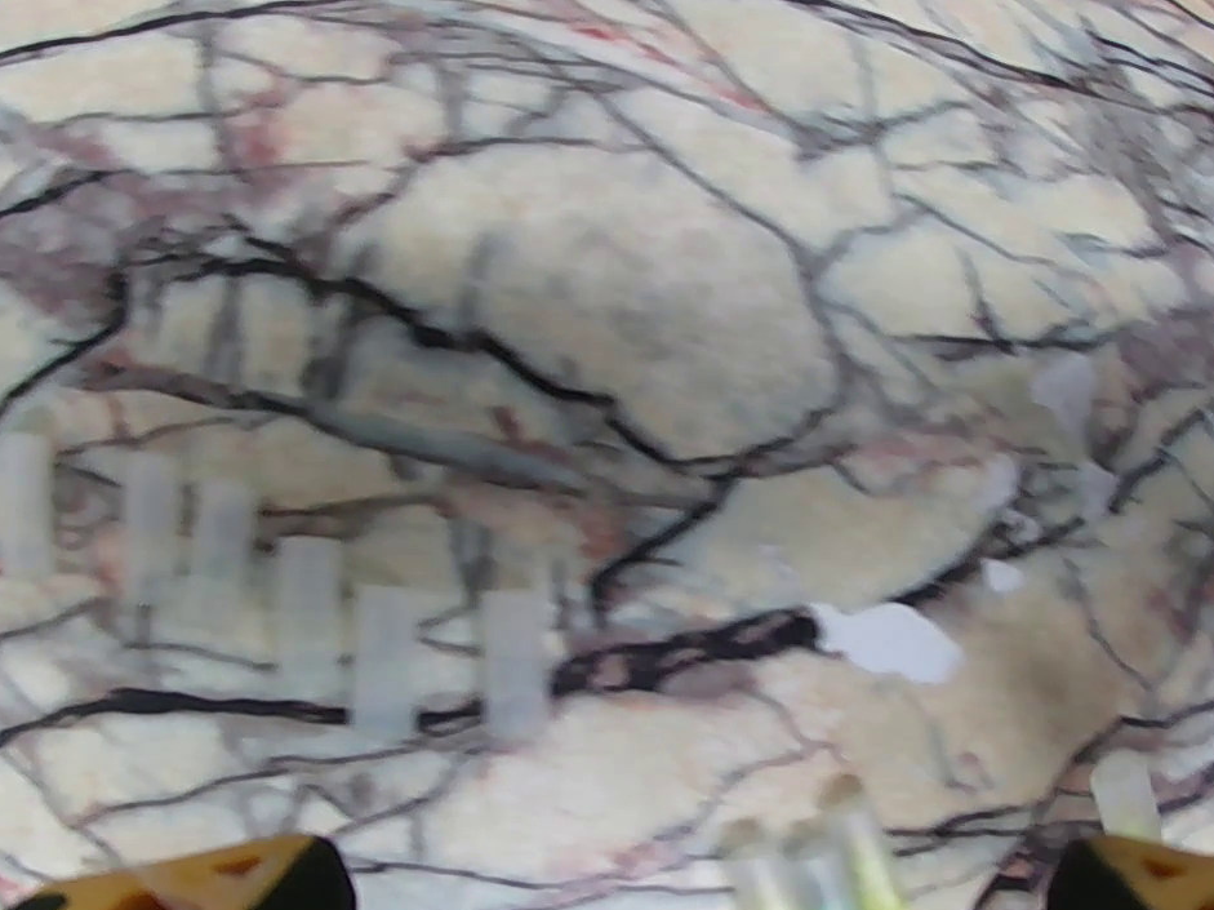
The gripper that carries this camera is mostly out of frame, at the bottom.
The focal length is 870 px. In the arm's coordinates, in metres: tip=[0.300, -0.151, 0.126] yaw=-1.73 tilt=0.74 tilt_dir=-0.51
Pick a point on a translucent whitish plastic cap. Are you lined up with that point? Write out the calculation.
Translucent whitish plastic cap: pixel (850, 815)
Where the gripper would land if lowered straight down: (513, 753)
Gap right in the picture ≈ 0.089 m
Gap up in the picture ≈ -0.020 m
Picture right, in the arm's axes = (cos(yaw), sin(yaw)) = (cos(-1.73), sin(-1.73)) = (-0.159, -0.987)
Picture up, in the arm's axes = (-sin(yaw), cos(yaw)) = (0.987, -0.159)
Move = gap right × picture right + gap up × picture up = 0.089 × (-0.159, -0.987) + (-0.020) × (0.987, -0.159) = (-0.034, -0.085) m
Target = tip + move = (0.300, -0.151) + (-0.034, -0.085) = (0.266, -0.236) m
Distance to move = √((-0.034)² + (-0.085)²) = 0.092 m
Lined up (within 0.02 m)? 0.092 ≥ 0.02, so no
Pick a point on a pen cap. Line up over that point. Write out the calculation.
Pen cap: pixel (754, 865)
Where the gripper would land if lowered straight down: (513, 753)
Gap right in the picture ≈ 0.061 m
Gap up in the picture ≈ -0.032 m
Picture right, in the arm's axes = (cos(yaw), sin(yaw)) = (cos(-1.73), sin(-1.73)) = (-0.159, -0.987)
Picture up, in the arm's axes = (-sin(yaw), cos(yaw)) = (0.987, -0.159)
Move = gap right × picture right + gap up × picture up = 0.061 × (-0.159, -0.987) + (-0.032) × (0.987, -0.159) = (-0.041, -0.055) m
Target = tip + move = (0.300, -0.151) + (-0.041, -0.055) = (0.259, -0.206) m
Distance to move = √((-0.041)² + (-0.055)²) = 0.069 m
Lined up before the move (within 0.02 m)? 0.069 ≥ 0.02, so no
